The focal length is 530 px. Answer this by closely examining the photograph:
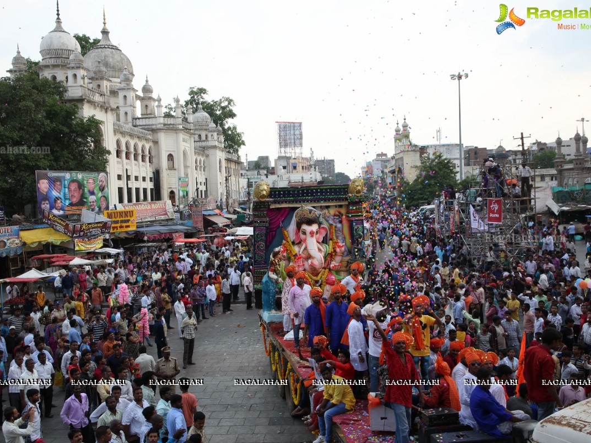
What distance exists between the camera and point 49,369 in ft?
29.0

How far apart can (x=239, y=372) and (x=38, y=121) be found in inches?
851

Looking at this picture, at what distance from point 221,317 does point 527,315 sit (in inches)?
382

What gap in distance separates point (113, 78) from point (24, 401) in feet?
151

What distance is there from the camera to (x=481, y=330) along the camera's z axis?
357 inches

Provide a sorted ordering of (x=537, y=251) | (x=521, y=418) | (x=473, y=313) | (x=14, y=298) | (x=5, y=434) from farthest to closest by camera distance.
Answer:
(x=537, y=251)
(x=14, y=298)
(x=473, y=313)
(x=5, y=434)
(x=521, y=418)

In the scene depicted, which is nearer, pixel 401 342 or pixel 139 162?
pixel 401 342

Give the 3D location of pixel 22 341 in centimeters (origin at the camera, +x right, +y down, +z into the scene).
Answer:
(-511, 224, 997)

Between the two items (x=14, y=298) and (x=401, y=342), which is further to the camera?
(x=14, y=298)

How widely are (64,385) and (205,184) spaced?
51.0 meters

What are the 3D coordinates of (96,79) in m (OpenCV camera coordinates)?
(-15.58, -11.10, 41.68)

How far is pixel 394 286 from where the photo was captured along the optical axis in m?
9.38

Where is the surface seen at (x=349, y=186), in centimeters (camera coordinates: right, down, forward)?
(151, -98, 1484)

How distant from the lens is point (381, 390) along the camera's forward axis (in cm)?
642

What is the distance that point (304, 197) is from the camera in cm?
1495

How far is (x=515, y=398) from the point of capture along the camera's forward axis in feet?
19.3

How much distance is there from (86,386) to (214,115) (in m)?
60.6

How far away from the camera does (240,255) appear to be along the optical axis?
23108mm

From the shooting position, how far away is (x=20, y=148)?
2648cm

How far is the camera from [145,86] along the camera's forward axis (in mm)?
51523

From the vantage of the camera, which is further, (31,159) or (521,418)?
(31,159)

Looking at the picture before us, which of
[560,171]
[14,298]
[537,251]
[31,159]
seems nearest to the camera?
[14,298]

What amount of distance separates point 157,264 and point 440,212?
543 inches
